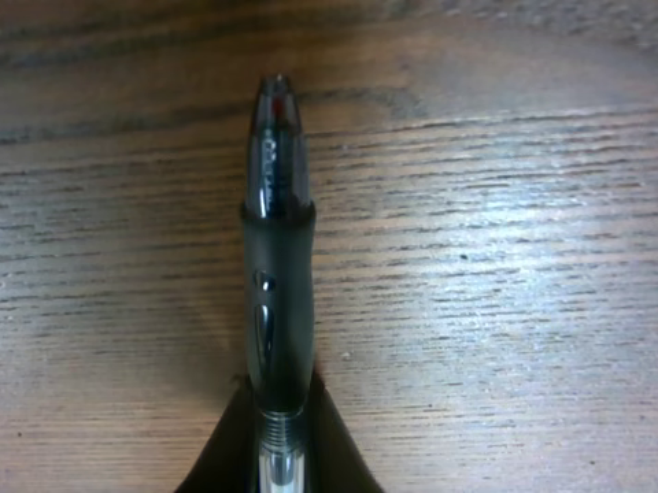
Check which of pixel (x=37, y=314) and pixel (x=321, y=22) is farther from the camera. -> pixel (x=37, y=314)
Compare the depth of pixel (x=464, y=184) and pixel (x=538, y=389); which is closer to the camera? -> pixel (x=464, y=184)
What's the camera depth reading for pixel (x=11, y=249)? -> 7.2 cm
what depth is pixel (x=411, y=448) at -> 10.9 cm
What's the distance from my viewpoint to pixel (x=522, y=451)? -> 11.1 cm
In the actual world, pixel (x=538, y=389) is how far from pixel (x=11, y=249)? -> 10.7 cm
Please estimate how far pixel (x=37, y=314) lies from pixel (x=411, y=448). -> 8.9 cm
